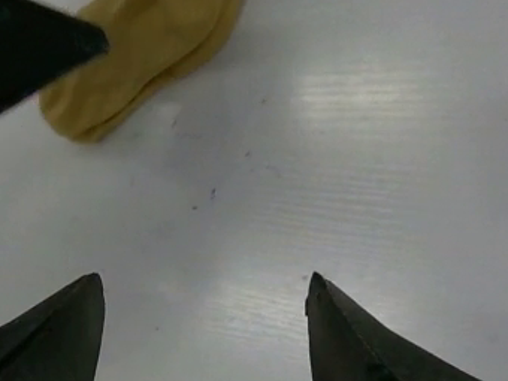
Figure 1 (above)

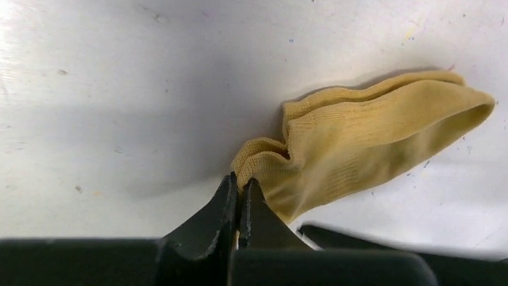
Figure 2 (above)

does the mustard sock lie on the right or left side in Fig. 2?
right

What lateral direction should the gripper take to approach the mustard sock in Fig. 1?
left

